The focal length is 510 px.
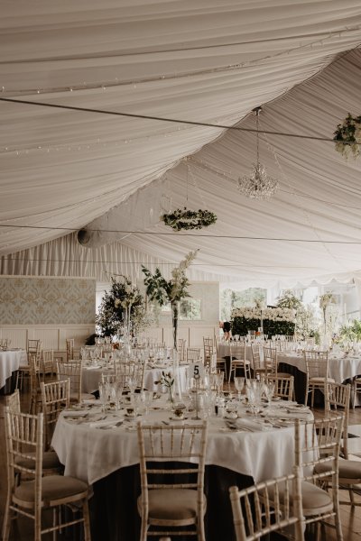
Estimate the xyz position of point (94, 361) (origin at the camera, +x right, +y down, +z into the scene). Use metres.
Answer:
(-1.43, 1.51, 8.55)

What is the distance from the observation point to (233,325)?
45.2 ft

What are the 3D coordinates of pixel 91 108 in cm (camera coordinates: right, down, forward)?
(-67, -123, 390)

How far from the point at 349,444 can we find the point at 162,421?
11.3 ft

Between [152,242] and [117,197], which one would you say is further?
[152,242]

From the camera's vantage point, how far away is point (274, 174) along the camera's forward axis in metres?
8.71

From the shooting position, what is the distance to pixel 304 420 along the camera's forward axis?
3967 millimetres

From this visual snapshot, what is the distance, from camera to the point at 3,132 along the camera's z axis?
3.76 metres

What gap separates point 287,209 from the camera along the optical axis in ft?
32.6

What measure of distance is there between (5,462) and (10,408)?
7.32 ft

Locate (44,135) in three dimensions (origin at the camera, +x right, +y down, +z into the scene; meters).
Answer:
(-1.11, -1.10, 4.19)

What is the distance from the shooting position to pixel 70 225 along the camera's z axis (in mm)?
12469

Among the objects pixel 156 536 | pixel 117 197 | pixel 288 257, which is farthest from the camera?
pixel 288 257

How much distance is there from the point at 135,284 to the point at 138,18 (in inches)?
546

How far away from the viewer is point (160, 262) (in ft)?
56.0

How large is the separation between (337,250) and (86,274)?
785 cm

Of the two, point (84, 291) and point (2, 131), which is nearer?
point (2, 131)

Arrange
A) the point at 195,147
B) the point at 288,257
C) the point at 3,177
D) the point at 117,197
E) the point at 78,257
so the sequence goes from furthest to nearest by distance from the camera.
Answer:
1. the point at 78,257
2. the point at 288,257
3. the point at 117,197
4. the point at 195,147
5. the point at 3,177

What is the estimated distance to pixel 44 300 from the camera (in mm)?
15203

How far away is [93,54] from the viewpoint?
113 inches

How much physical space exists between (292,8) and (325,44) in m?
1.15

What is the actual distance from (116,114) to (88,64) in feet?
3.65

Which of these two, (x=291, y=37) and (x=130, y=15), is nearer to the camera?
(x=130, y=15)
